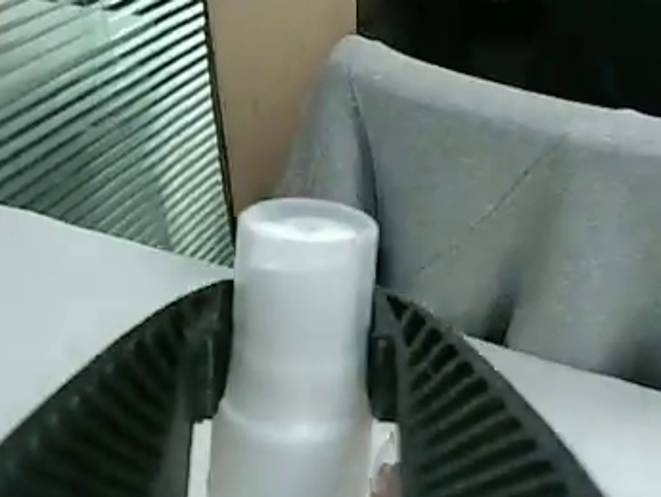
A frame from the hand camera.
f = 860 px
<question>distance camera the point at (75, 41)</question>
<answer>45 inches</answer>
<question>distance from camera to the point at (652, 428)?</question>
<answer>24 inches</answer>
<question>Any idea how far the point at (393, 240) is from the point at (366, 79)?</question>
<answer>5 inches</answer>
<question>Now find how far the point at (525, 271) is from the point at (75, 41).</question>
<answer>30 inches</answer>
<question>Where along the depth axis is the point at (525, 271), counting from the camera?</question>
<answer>25 inches</answer>
